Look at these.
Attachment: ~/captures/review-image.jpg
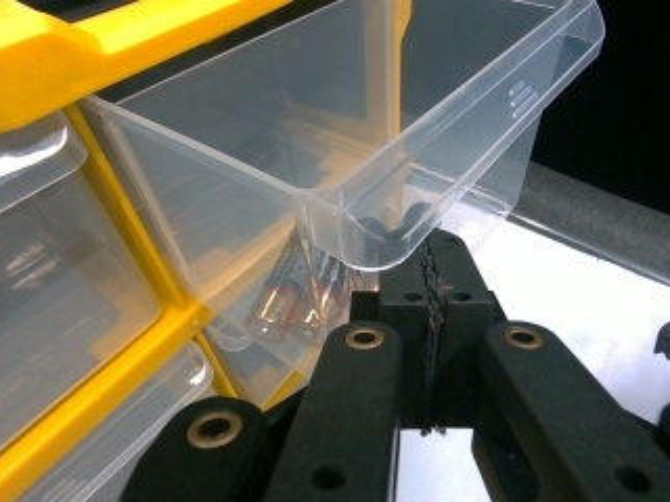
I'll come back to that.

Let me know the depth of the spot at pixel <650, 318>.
38.1 centimetres

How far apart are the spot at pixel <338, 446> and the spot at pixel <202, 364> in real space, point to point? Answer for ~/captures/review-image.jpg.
13.6 centimetres

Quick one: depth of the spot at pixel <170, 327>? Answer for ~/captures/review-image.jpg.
16.5 centimetres

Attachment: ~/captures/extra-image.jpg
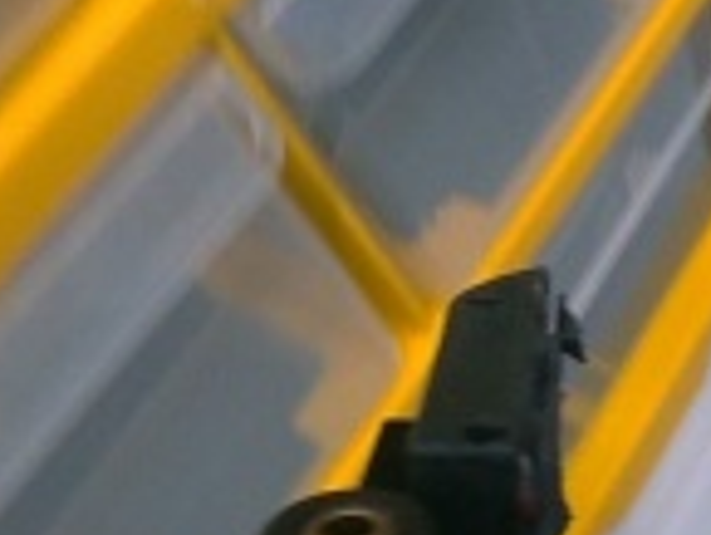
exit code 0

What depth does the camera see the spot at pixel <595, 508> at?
27.7 centimetres

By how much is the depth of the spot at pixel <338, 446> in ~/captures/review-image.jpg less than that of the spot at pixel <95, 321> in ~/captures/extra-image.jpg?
9.0 centimetres

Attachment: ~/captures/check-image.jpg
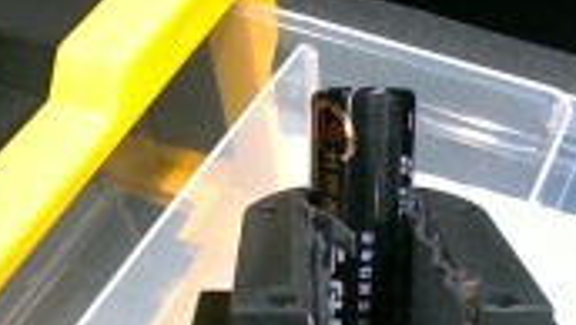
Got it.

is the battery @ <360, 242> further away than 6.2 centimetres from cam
yes

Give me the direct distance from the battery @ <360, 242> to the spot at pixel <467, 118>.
10.3 centimetres

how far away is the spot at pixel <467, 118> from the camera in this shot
18.3 centimetres

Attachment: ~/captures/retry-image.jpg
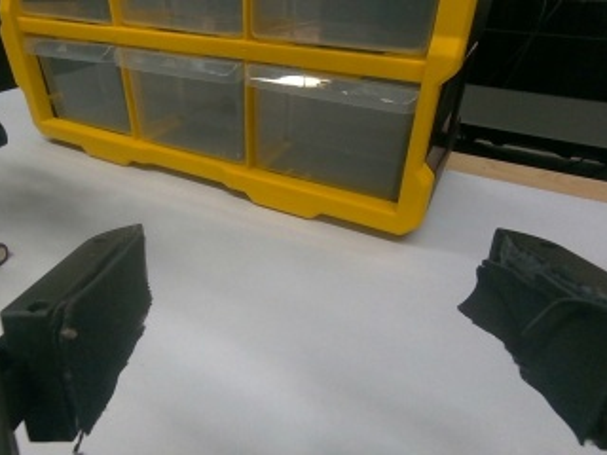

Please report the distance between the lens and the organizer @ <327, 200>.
29.6 centimetres

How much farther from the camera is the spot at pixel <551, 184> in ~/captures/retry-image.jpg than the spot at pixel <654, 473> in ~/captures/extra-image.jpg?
9.4 centimetres

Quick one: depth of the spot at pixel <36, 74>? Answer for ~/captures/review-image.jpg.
9.4 centimetres

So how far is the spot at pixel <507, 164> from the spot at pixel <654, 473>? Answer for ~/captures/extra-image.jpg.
12.9 centimetres

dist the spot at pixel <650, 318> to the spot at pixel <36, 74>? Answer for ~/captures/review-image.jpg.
45.5 centimetres

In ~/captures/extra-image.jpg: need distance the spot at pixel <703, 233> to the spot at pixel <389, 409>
14.3 centimetres

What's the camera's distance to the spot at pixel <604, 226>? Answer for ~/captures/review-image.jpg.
123.0 centimetres

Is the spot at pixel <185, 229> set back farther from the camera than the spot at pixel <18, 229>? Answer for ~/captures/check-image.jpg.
yes

